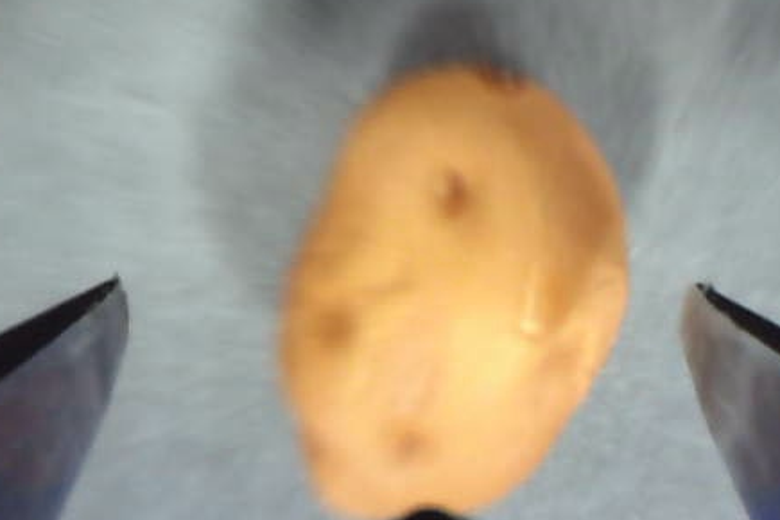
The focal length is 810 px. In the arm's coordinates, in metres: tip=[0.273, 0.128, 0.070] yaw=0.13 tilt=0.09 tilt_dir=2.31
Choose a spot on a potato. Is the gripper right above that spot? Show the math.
Potato: pixel (452, 289)
Where the gripper would land: (423, 259)
Offset right in the picture ≈ 0.005 m
Offset up in the picture ≈ -0.005 m
Picture right, in the arm's axes = (cos(yaw), sin(yaw)) = (cos(0.13), sin(0.13)) = (0.992, 0.130)
Picture up, in the arm's axes = (-sin(yaw), cos(yaw)) = (-0.130, 0.992)
Move = offset right · picture right + offset up · picture up = 0.005 · (0.992, 0.130) + (-0.005) · (-0.130, 0.992) = (0.006, -0.004) m
New position = tip + move = (0.273, 0.128) + (0.006, -0.004) = (0.279, 0.124) m
Length of the move = √(0.006² + (-0.004)²) = 0.007 m
Lined up (within 0.02 m)? 0.007 < 0.02, so yes
